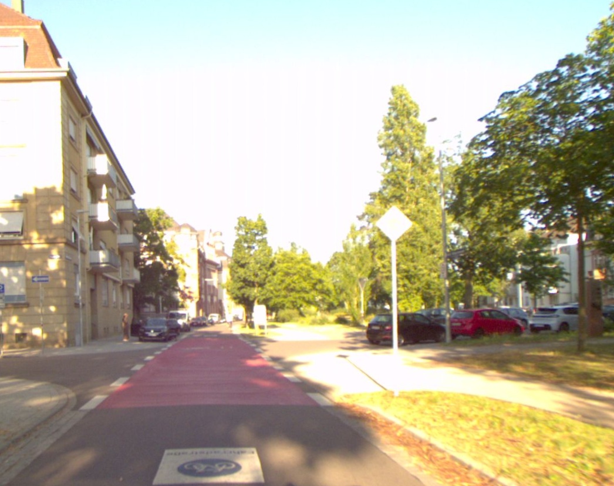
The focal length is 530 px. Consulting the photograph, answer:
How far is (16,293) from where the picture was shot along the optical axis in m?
24.7

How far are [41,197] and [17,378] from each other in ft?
48.9

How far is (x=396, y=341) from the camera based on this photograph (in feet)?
78.0

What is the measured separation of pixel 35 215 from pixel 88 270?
6.15m

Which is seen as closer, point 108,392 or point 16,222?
point 108,392

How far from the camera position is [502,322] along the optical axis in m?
27.1

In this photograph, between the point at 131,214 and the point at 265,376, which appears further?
the point at 131,214

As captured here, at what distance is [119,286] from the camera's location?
42020 mm

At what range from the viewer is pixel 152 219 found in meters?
55.0

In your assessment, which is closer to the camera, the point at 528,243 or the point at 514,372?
the point at 514,372

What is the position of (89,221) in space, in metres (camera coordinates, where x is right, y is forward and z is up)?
(-13.21, 30.58, 1.42)

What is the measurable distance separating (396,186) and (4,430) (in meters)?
43.9

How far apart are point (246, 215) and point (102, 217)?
43.3 feet

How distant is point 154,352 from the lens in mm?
22101

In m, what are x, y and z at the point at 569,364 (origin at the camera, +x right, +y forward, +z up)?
(5.35, 12.47, -2.66)

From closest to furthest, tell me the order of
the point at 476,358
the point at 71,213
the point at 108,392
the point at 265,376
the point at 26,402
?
the point at 26,402, the point at 108,392, the point at 265,376, the point at 476,358, the point at 71,213

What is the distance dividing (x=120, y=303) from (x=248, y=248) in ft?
37.7

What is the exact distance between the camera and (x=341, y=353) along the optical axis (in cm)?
1931

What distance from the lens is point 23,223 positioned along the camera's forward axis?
992 inches

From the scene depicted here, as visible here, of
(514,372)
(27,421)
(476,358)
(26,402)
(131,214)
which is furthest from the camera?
(131,214)

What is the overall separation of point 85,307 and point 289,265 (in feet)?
164

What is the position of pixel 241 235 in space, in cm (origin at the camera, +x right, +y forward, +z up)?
(-578, 4405, 56)

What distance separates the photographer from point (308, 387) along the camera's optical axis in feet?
37.5
